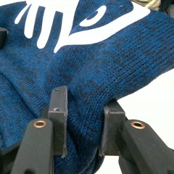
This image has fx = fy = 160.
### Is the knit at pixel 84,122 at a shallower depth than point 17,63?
yes

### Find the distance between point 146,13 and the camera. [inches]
3.3 inches

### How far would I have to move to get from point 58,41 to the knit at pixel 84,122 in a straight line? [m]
0.066 metres

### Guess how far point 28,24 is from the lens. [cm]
13.7 centimetres

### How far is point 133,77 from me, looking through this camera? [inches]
2.9 inches

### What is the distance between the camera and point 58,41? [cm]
11.6 centimetres

